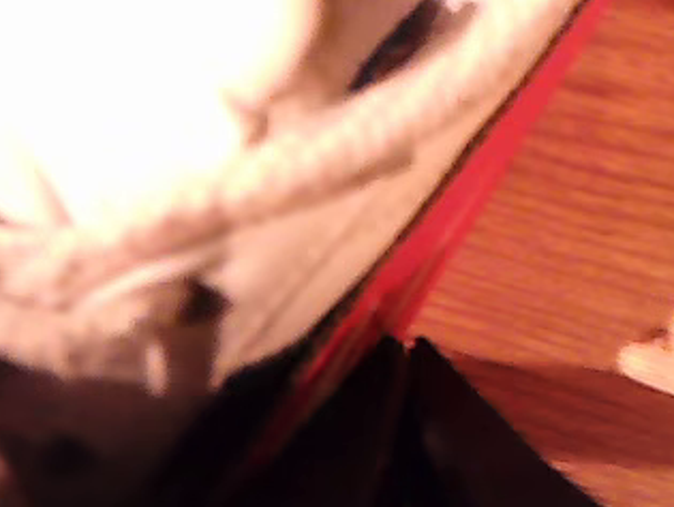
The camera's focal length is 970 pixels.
larger camera distance the spot at (670, 426) or the spot at (360, 383): spot at (670, 426)
the spot at (529, 242) z-depth (cm): 17.1
the spot at (647, 202) distance from lens (cm): 16.7
the spot at (587, 499) compared to the spot at (636, 174), nearer: spot at (587, 499)
camera range to the spot at (591, 413) (cm): 16.2
est. distance the spot at (591, 413) to the spot at (529, 242) (cm): 3.1
